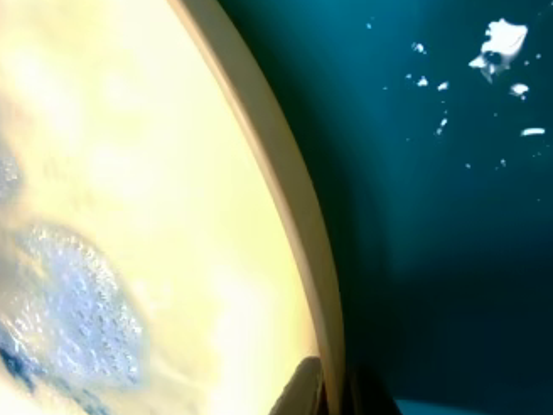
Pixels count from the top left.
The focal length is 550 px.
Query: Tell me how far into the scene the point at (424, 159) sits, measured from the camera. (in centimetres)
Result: approximately 8.0 centimetres
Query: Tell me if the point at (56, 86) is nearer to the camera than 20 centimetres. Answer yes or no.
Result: yes
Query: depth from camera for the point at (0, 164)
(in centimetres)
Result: approximately 13.1 centimetres
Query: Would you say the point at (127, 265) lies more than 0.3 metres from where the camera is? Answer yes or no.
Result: no
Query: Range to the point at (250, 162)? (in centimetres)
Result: approximately 9.5 centimetres
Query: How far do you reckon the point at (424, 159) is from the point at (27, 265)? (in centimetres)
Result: approximately 10.6 centimetres
